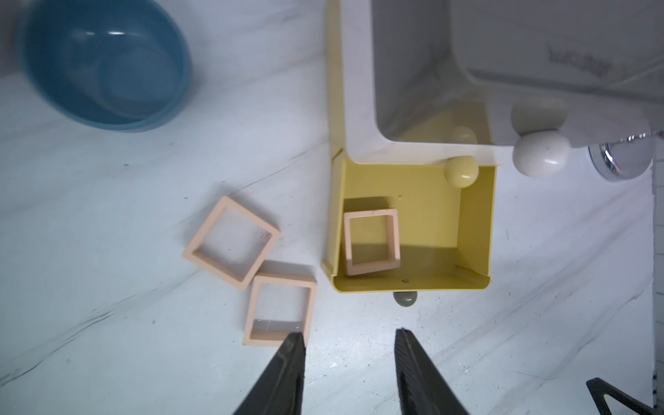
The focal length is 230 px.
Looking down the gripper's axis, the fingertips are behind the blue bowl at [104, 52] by 18.5 centimeters.
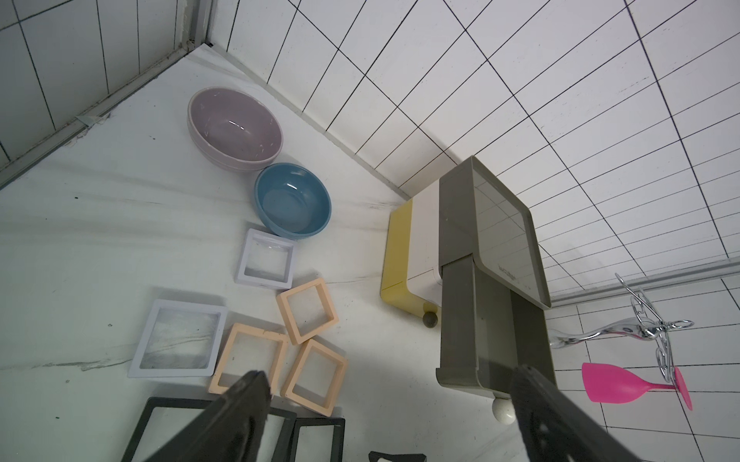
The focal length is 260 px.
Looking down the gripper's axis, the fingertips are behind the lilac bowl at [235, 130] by 36.7 centimeters.
